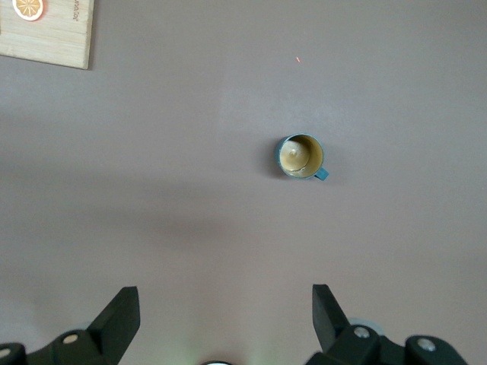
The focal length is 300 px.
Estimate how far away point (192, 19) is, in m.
0.580
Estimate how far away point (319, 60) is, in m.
0.589
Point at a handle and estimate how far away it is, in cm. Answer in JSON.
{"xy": [322, 174], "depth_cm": 54.2}
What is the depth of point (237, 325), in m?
0.669
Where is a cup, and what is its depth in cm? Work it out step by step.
Position in the image: (300, 153)
Opposite edges: (301, 133), (301, 179)
Span in the image = 179 - 133 = 46 px
True span ≈ 9.1 cm
Depth = focal length · true span / span in the image = 300 · 9.1 / 46 = 59.3 cm
